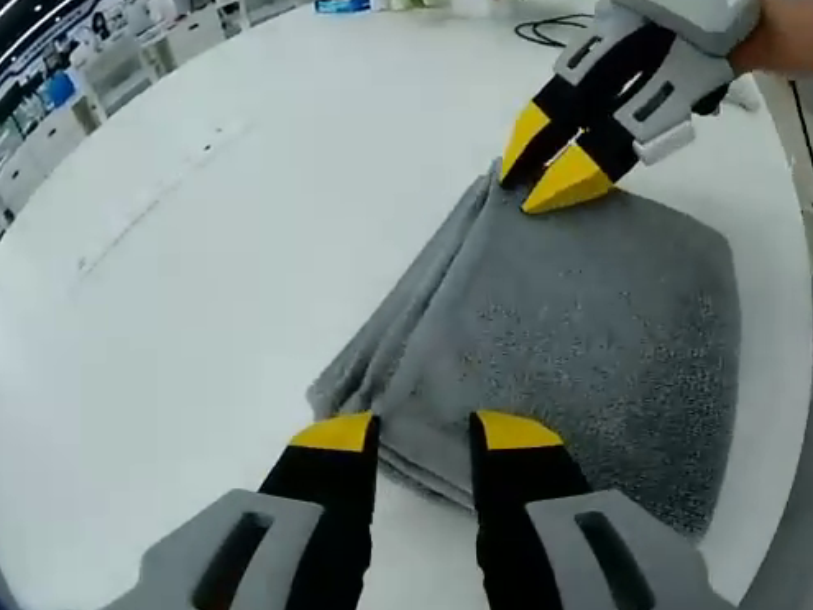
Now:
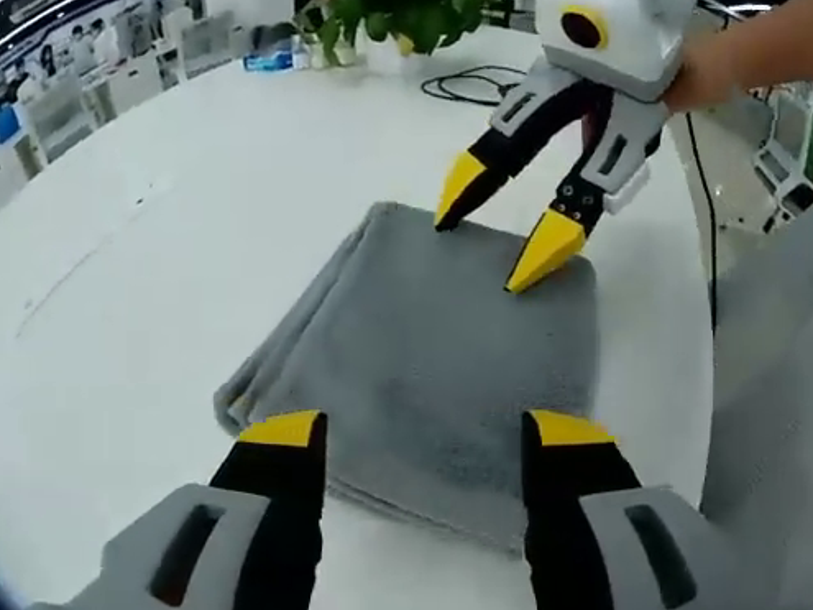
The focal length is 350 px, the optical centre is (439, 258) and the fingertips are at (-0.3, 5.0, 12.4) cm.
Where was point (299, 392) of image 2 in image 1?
[425, 382]
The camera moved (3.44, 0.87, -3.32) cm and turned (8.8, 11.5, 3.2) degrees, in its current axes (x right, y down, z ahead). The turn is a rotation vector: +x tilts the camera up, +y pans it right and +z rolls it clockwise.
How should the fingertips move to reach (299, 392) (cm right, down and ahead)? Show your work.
Match in image 1: (425, 382)
Lens distortion: too large to triangulate
Depth by eye ≈ 15.1 cm
Right of the camera ≈ -6.8 cm
Down from the camera ≈ 6.5 cm
Offset = (right, down, depth) − fingertips = (-6.8, 6.5, 15.1) − (-0.3, 5.0, 12.4) = (-6.5, 1.5, 2.7) cm
Between the fingers? no
